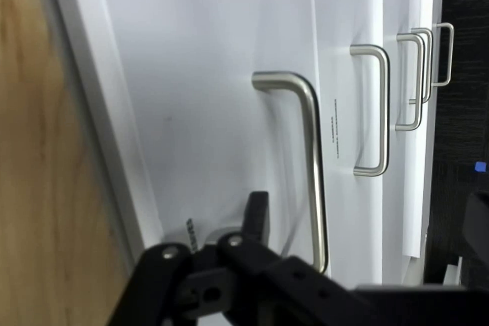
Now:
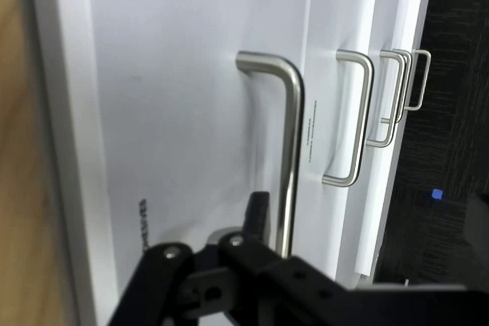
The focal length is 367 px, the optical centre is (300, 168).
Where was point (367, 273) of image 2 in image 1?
[416, 254]
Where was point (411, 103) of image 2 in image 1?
[439, 78]
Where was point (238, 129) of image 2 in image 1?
[263, 141]
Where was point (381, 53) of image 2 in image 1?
[397, 37]
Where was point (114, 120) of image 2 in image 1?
[156, 155]
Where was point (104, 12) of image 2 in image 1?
[135, 69]
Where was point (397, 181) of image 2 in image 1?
[437, 158]
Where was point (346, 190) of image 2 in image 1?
[380, 178]
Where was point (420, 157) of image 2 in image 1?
[457, 132]
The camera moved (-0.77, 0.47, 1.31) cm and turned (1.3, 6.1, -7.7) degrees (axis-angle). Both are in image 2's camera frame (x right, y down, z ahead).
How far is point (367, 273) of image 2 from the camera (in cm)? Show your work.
Same point in image 1: (416, 254)
Lens distortion: small
Corrected for the turn = (416, 254) rotated by (-1.3, -6.1, 7.7) degrees = (362, 272)
Shift in x = 362 - 367 = -5 px, too small to triangulate
Depth ≈ 73.9 cm
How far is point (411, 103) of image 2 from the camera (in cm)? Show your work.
Same point in image 1: (439, 78)
Lens distortion: small
Corrected for the turn = (439, 78) rotated by (-1.3, -6.1, 7.7) degrees = (405, 106)
Shift in x = 405 - 411 = -6 px, too small to triangulate
Depth ≈ 73.7 cm
